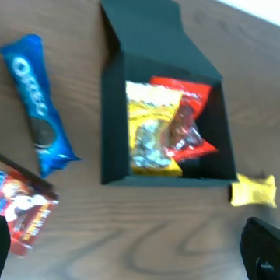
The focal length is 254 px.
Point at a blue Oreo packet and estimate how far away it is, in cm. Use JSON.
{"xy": [37, 105], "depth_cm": 30.7}
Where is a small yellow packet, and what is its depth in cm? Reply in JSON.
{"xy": [254, 190], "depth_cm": 48.5}
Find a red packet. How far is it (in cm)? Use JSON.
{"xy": [187, 120], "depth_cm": 40.6}
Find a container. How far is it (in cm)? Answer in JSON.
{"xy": [168, 181], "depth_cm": 34.5}
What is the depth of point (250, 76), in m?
0.63
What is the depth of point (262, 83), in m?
0.65
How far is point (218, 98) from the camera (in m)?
0.44
